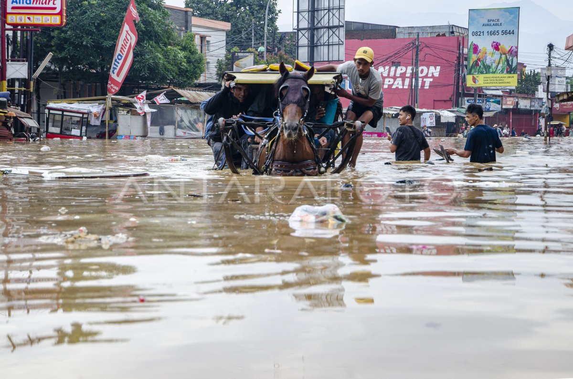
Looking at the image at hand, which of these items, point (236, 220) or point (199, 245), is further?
point (236, 220)

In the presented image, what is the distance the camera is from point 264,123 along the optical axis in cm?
838

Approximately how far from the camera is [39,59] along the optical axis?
3603 centimetres

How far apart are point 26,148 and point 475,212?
15.2 m

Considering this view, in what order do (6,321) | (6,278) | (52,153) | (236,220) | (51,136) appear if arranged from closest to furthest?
(6,321) → (6,278) → (236,220) → (52,153) → (51,136)

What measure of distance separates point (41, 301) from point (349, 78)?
322 inches

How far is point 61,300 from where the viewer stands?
2.35 meters

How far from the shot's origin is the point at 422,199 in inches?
224

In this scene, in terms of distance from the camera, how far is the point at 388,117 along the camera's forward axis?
153 ft

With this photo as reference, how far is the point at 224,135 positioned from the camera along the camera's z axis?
855 centimetres

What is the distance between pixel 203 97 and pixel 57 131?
9.26 metres

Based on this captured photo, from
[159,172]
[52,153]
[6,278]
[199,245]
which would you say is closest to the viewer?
[6,278]

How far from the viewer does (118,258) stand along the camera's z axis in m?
3.04

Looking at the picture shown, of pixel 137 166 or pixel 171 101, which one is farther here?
pixel 171 101

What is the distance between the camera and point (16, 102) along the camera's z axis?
29562mm

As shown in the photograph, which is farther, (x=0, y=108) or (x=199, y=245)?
(x=0, y=108)

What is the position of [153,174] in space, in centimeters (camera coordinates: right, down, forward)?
(-173, -20, 877)

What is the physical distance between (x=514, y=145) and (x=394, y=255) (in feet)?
71.1

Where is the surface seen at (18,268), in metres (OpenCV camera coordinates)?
(-1.14, 0.34, 2.86)

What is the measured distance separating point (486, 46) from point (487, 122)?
13.2m

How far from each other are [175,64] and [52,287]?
38.2 m

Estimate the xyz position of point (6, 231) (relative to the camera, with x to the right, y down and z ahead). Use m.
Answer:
(-1.61, 0.24, 3.88)

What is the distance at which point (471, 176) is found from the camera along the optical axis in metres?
8.39
